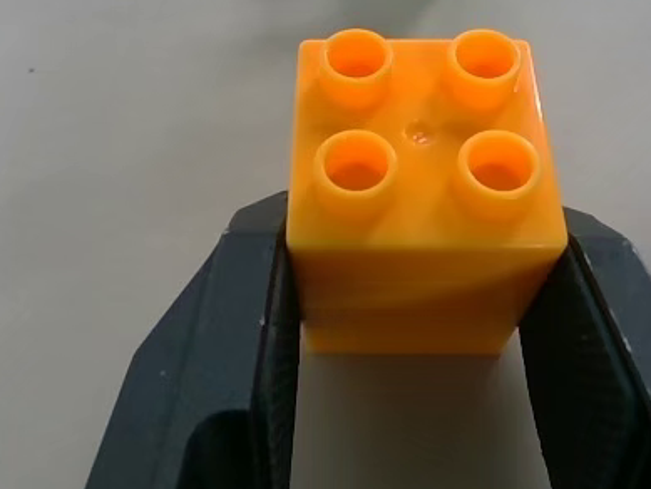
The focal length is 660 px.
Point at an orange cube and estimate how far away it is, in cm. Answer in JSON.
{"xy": [424, 223], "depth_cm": 7.6}
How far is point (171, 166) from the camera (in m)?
0.12
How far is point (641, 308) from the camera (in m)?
0.07
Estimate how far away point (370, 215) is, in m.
0.07
